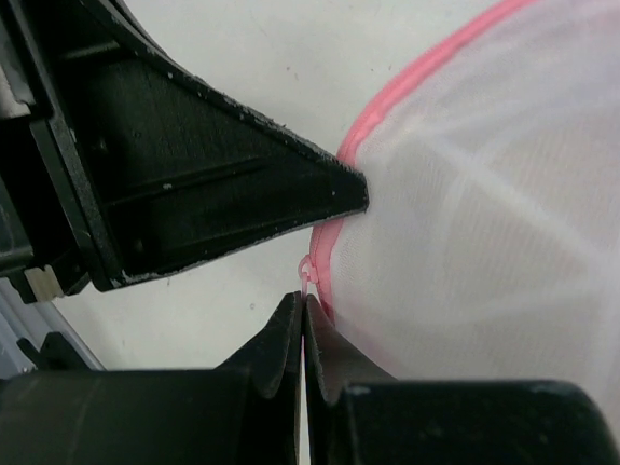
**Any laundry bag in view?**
yes

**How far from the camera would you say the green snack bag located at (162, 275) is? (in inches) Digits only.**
no green snack bag in this image

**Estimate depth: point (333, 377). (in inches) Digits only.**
3.1

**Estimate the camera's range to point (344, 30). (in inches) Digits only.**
12.6

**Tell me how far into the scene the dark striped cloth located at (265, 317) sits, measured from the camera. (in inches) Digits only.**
not in the image

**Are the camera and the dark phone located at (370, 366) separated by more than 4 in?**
not in view

